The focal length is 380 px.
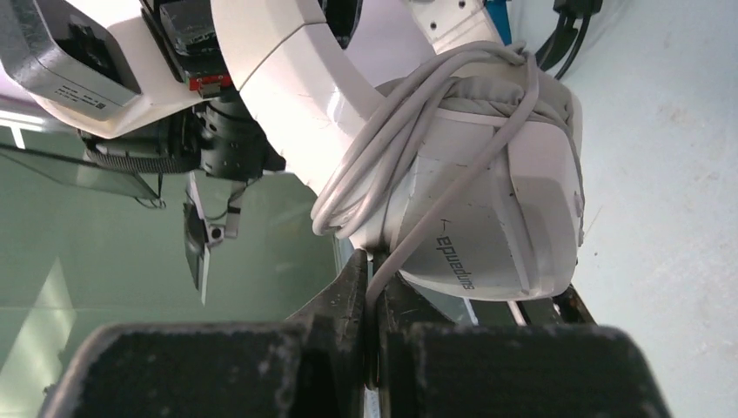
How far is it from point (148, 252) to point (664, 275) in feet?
4.987

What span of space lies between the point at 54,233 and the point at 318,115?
1.568 metres

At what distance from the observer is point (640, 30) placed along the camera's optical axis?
34.5 cm

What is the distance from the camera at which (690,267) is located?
11.17 inches

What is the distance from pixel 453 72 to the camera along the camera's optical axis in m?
0.123

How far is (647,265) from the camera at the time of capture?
1.026 feet

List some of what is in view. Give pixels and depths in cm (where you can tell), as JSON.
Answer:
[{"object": "round grey cable", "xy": [428, 223]}, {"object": "rounded-square white ear cup", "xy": [513, 225], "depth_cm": 11.9}]

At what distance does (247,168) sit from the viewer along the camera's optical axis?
0.911ft

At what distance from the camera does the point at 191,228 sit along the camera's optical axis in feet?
2.372

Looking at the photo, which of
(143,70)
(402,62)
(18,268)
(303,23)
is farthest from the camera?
(18,268)

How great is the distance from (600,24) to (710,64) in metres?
0.126

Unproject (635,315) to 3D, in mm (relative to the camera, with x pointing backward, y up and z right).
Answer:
(-316, -90, 225)

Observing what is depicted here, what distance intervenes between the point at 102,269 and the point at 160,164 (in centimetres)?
138.9

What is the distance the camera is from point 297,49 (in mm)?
115

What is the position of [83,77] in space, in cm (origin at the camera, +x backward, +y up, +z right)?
(-14.6, 5.2, -11.4)

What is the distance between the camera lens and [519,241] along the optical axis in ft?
0.396

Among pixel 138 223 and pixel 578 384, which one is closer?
pixel 578 384

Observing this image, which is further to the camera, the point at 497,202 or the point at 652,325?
the point at 652,325
